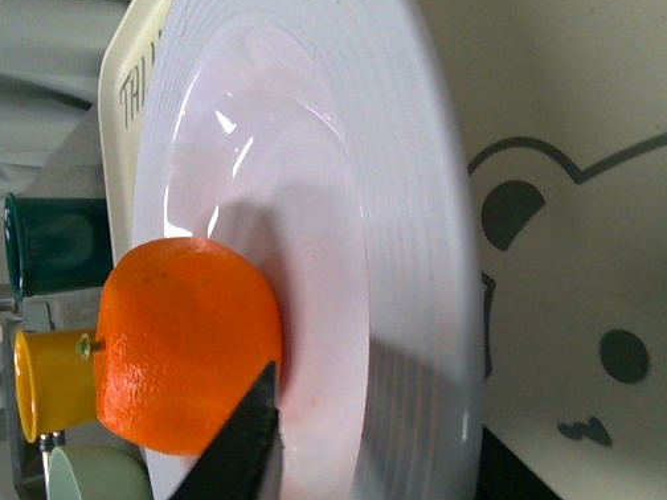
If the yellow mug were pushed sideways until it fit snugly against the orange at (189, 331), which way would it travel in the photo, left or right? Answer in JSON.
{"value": "right"}
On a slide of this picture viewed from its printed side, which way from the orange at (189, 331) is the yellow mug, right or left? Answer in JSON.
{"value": "left"}
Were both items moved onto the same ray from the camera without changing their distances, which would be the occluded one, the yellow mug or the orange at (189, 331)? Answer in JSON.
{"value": "the yellow mug"}
